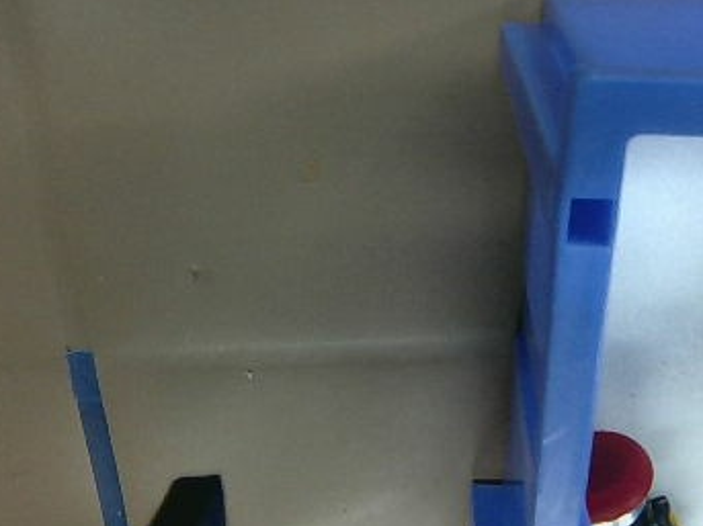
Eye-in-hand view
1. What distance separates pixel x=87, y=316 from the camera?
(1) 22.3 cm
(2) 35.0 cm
(2)
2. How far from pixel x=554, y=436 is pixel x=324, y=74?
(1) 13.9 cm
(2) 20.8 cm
(1)
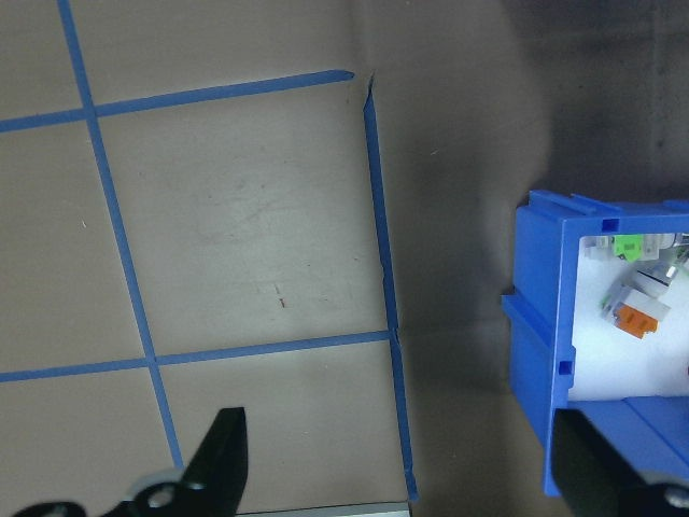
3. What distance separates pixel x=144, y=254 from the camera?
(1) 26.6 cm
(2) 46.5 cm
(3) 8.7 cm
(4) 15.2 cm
(2)
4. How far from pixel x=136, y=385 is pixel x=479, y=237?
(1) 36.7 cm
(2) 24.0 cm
(1)
